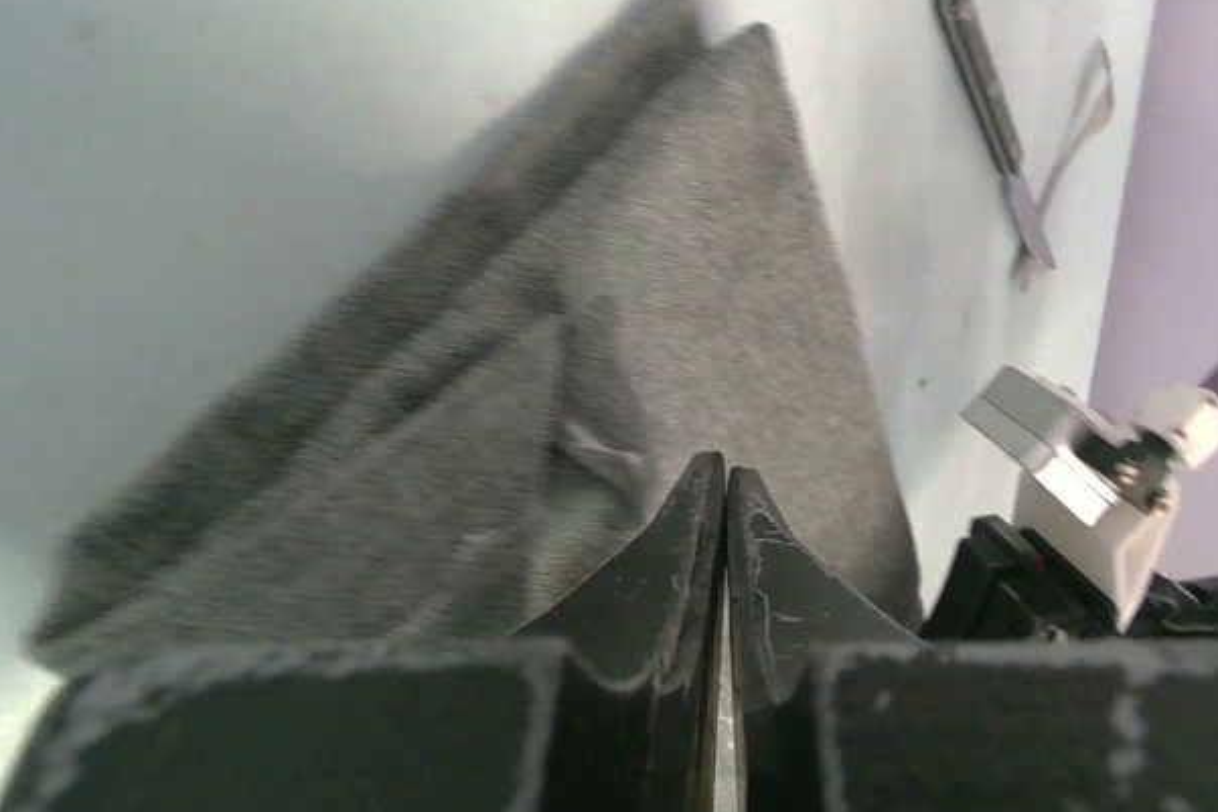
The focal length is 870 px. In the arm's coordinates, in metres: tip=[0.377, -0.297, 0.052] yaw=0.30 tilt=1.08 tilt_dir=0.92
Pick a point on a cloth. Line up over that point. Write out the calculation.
Cloth: pixel (598, 327)
Going straight down, the gripper lands at: (590, 445)
Error right in the image ≈ 0.007 m
Error up in the image ≈ 0.021 m
Image right, in the arm's axes = (cos(yaw), sin(yaw)) = (cos(0.30), sin(0.30)) = (0.955, 0.296)
Image up, in the arm's axes = (-sin(yaw), cos(yaw)) = (-0.296, 0.955)
Move = error right × image right + error up × image up = 0.007 × (0.955, 0.296) + 0.021 × (-0.296, 0.955) = (0.000, 0.022) m
Goal = tip + move = (0.377, -0.297) + (0.000, 0.022) = (0.377, -0.275) m
Distance to move = √(0.000² + 0.022²) = 0.022 m
Lined up before the move (within 0.02 m)? 0.022 ≥ 0.02, so no
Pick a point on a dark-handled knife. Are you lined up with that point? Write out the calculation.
Dark-handled knife: pixel (957, 13)
Going straight down, the gripper lands at: (590, 445)
Error right in the image ≈ 0.192 m
Error up in the image ≈ 0.084 m
Image right, in the arm's axes = (cos(yaw), sin(yaw)) = (cos(0.30), sin(0.30)) = (0.955, 0.296)
Image up, in the arm's axes = (-sin(yaw), cos(yaw)) = (-0.296, 0.955)
Move = error right × image right + error up × image up = 0.192 × (0.955, 0.296) + 0.084 × (-0.296, 0.955) = (0.158, 0.137) m
Goal = tip + move = (0.377, -0.297) + (0.158, 0.137) = (0.535, -0.160) m
Distance to move = √(0.158² + 0.137²) = 0.209 m
Lined up (within 0.02 m)? 0.209 ≥ 0.02, so no
